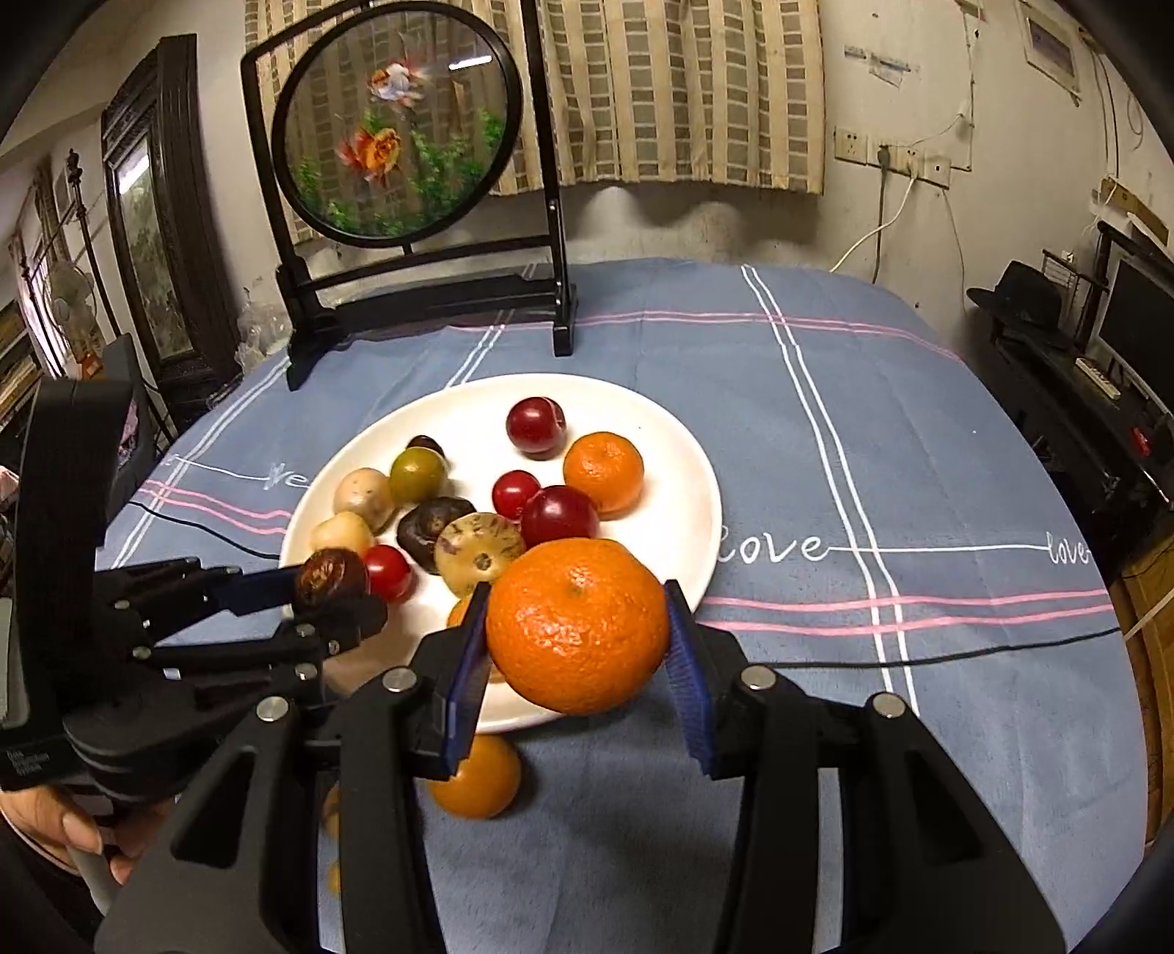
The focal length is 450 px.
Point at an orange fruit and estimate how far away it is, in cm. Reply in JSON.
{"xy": [577, 621], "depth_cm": 9.4}
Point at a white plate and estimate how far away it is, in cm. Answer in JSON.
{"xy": [670, 531], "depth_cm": 23.9}
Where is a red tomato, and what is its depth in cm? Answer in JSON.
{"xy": [389, 571], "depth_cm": 21.6}
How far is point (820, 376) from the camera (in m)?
0.338
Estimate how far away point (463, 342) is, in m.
0.475
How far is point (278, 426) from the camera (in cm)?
39.8
